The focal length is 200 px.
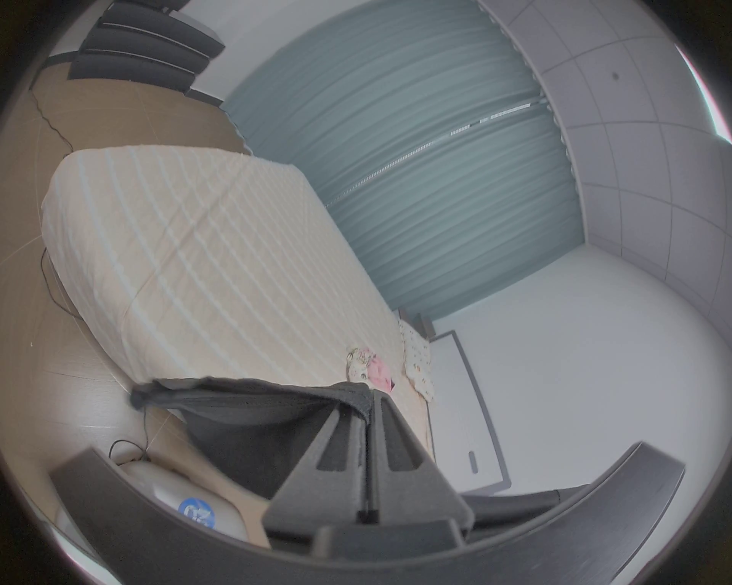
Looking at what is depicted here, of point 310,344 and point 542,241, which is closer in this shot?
point 310,344

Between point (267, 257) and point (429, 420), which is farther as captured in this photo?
point (429, 420)

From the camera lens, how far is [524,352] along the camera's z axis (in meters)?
1.290

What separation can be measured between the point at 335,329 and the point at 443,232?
1492 mm

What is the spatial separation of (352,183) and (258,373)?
169.6 centimetres

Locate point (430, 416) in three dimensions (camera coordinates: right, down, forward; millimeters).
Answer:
(502, 951, 1323)

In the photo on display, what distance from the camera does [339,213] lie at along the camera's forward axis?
177.3cm

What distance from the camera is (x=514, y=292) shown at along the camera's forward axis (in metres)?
1.839

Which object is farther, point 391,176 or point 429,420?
point 391,176

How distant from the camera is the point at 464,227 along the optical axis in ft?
5.683

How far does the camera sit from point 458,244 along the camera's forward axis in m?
1.821

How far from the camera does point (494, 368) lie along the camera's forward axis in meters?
1.358

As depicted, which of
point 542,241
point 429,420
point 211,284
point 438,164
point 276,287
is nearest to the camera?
point 211,284

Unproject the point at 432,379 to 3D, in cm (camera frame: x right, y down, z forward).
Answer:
(59.1, 76.4, 159.1)

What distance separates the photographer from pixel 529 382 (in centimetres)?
108.4

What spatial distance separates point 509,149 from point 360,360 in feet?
7.084

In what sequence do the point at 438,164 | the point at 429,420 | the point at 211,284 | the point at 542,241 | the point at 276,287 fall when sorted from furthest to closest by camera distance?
1. the point at 542,241
2. the point at 438,164
3. the point at 429,420
4. the point at 276,287
5. the point at 211,284

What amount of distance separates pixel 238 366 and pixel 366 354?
0.584 meters

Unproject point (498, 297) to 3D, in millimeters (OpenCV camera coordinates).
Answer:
(1479, 57, 1937)

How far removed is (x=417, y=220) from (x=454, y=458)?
1.914 metres

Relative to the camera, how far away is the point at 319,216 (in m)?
1.262

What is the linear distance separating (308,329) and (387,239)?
141.9 cm

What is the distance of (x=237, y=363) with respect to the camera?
1.241 ft
